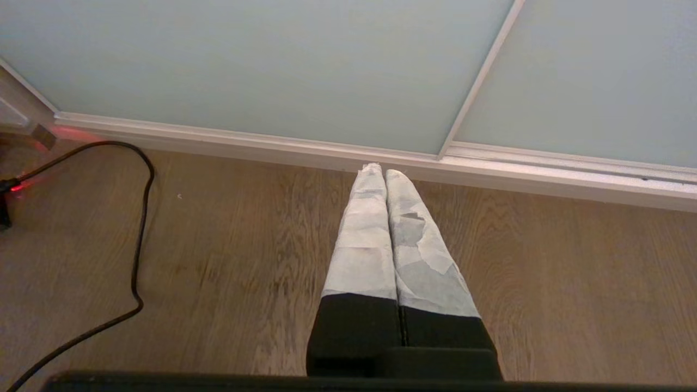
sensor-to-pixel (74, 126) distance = 75 cm.
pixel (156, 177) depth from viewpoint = 76 cm.
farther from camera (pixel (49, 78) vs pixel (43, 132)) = Pixel (43, 132).
